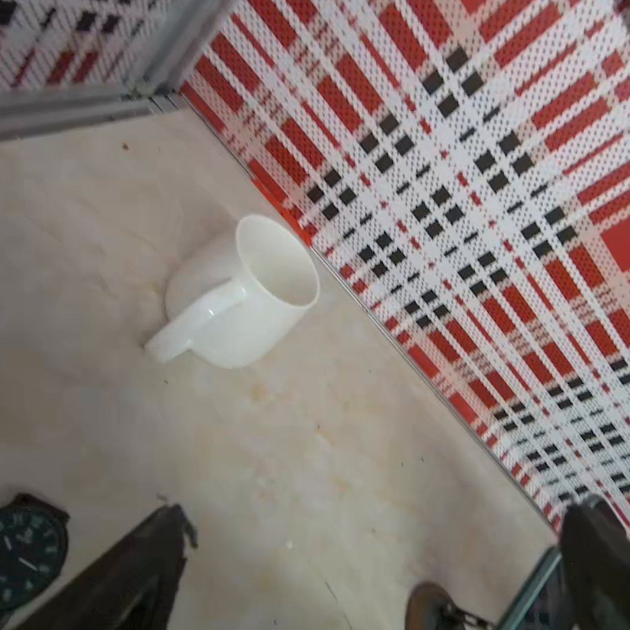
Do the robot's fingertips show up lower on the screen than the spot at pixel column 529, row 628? no
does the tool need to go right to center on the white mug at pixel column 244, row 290 no
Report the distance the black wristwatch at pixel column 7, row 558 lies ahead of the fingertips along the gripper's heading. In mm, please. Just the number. 44
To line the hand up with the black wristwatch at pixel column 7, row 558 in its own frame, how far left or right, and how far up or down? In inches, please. 6.1 to the left and 3.2 down
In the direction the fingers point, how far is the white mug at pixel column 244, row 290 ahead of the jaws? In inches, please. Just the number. 7.0
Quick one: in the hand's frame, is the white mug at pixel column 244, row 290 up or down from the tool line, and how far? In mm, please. 25 down
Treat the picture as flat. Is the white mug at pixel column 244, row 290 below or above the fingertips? above
